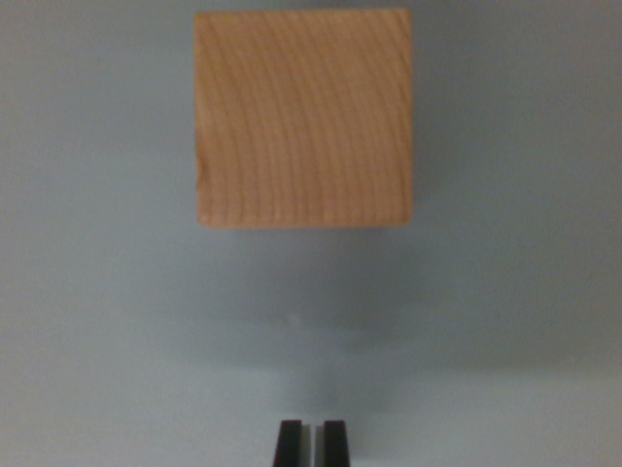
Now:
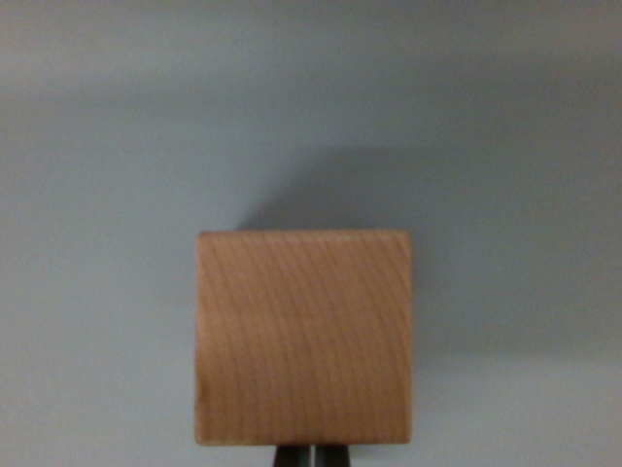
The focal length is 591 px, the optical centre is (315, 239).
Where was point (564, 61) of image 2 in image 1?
out of view
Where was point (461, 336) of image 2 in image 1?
out of view
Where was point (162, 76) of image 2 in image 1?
out of view
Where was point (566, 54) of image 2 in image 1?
out of view
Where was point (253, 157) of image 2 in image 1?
out of view
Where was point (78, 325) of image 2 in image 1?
out of view
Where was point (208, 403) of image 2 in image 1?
moved
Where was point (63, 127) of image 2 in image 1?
out of view
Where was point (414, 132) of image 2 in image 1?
out of view
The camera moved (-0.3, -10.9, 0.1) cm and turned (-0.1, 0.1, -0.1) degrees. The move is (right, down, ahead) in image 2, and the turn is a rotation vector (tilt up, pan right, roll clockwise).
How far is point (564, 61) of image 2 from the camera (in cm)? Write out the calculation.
In image 1: out of view, so can't triangulate
Estimated depth ≈ 16.2 cm
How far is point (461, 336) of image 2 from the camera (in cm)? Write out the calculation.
In image 1: out of view, so can't triangulate
Estimated depth ≈ 16.3 cm
